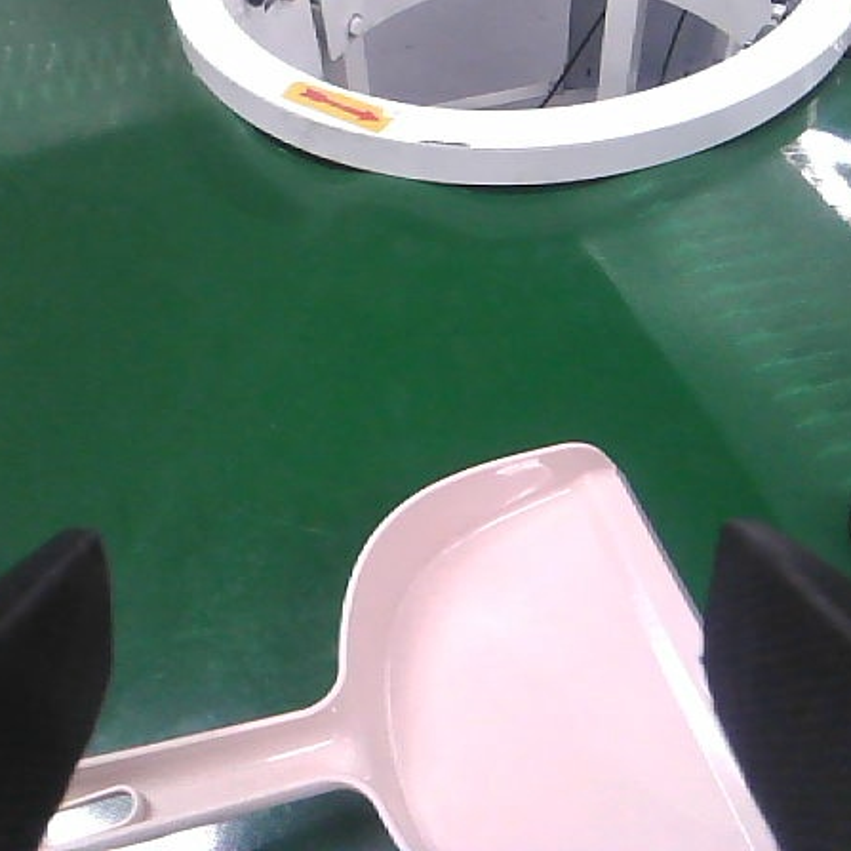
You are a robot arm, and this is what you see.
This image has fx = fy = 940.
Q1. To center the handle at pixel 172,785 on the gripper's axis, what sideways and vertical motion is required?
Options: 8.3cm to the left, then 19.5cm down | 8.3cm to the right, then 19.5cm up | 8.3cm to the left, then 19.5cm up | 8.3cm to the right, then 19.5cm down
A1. 8.3cm to the left, then 19.5cm down

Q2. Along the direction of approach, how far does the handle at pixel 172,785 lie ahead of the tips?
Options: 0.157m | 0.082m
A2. 0.157m

